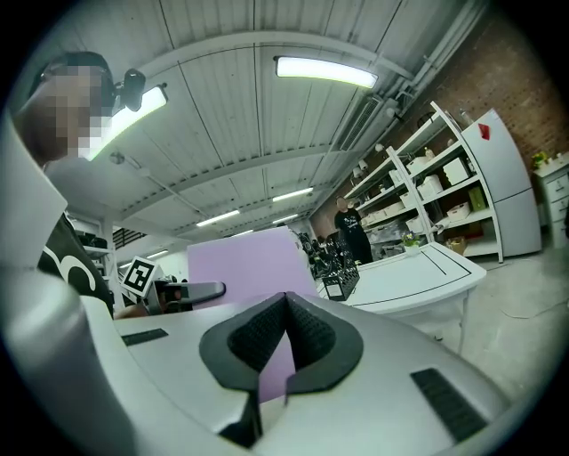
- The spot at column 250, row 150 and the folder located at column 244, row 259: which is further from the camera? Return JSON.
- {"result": "spot at column 250, row 150"}
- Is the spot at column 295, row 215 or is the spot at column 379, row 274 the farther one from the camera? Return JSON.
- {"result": "spot at column 295, row 215"}
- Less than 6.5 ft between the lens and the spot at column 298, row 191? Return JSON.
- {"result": false}
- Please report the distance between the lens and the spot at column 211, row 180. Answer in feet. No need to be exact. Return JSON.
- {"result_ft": 8}
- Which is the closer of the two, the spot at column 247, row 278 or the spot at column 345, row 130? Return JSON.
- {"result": "spot at column 247, row 278"}
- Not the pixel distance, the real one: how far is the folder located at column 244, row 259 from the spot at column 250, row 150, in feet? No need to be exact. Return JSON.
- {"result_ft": 8}
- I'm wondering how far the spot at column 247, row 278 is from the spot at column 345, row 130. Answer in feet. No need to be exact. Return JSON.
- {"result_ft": 11}
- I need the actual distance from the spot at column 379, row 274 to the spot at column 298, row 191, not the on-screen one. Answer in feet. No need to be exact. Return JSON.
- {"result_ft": 11}
